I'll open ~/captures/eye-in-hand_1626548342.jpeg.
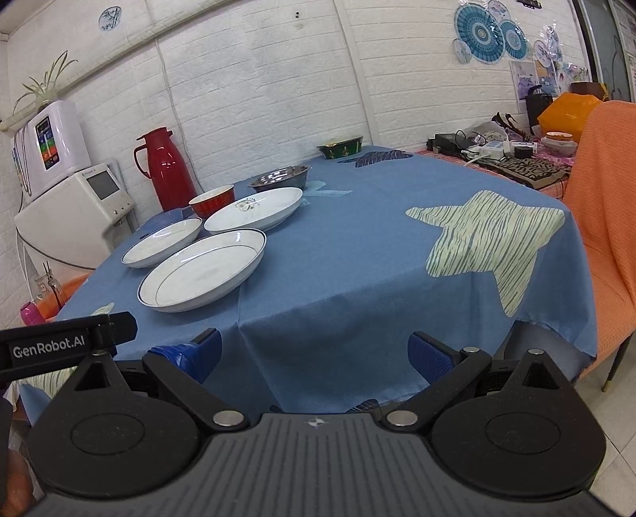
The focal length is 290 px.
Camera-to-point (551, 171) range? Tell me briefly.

I'd say 63.2 centimeters.

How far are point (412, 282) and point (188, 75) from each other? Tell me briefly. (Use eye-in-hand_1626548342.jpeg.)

Roughly 105.1 centimeters in a straight line.

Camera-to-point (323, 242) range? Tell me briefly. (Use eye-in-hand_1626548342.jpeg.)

Estimated at 37.6 centimeters.

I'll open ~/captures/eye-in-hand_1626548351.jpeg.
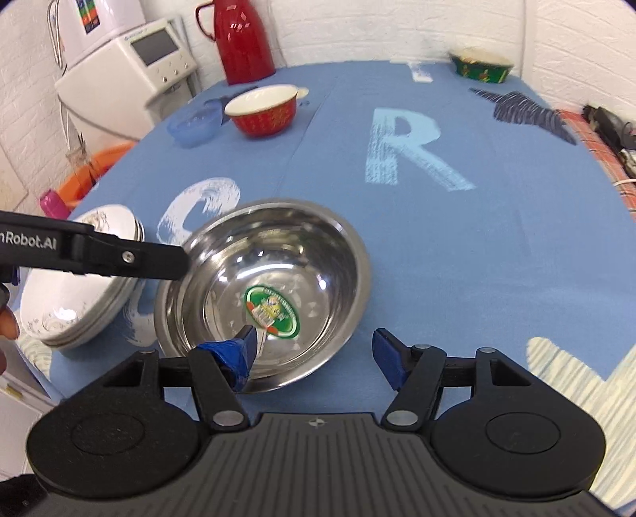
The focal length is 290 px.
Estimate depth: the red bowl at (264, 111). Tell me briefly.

It's roughly 35.1 centimeters from the lens.

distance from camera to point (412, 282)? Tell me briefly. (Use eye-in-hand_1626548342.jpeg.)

Maybe 27.0 centimeters.

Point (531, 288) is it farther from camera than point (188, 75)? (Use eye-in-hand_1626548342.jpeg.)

no

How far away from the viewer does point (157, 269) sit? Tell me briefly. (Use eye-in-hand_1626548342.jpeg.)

37.3 centimeters or so.

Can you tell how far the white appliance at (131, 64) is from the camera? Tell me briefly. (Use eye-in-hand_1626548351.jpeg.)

Somewhere near 52.7 centimeters.

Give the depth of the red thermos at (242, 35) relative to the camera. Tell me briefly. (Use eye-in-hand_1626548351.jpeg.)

Close to 57.5 centimeters.

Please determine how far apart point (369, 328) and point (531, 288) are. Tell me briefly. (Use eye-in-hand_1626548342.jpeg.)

Looks like 22.6 centimeters.

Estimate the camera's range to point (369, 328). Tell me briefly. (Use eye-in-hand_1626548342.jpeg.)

Roughly 27.2 centimeters.

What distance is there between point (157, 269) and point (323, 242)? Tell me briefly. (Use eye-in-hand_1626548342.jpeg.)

It comes to 23.6 centimeters.

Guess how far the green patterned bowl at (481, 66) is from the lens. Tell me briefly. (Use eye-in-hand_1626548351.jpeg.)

Roughly 46.2 centimeters from the viewpoint.

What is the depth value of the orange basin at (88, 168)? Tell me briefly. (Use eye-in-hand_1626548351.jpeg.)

Approximately 66.0 centimeters.

